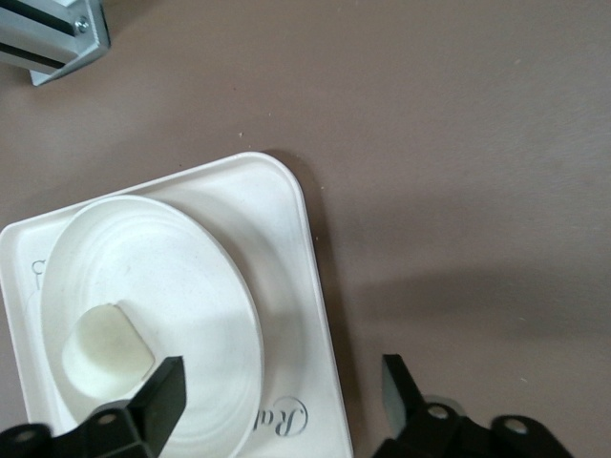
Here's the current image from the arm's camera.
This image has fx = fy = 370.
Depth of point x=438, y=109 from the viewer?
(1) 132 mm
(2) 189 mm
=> 2
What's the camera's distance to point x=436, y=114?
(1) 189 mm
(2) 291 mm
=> 1
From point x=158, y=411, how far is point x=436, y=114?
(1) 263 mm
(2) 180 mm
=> 2
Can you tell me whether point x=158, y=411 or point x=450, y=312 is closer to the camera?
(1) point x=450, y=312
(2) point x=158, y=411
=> 2
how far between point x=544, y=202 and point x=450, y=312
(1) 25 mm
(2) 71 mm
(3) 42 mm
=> 2
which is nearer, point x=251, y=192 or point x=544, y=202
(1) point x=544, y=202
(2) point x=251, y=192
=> 1
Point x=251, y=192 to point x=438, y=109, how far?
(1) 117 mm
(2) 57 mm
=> 1
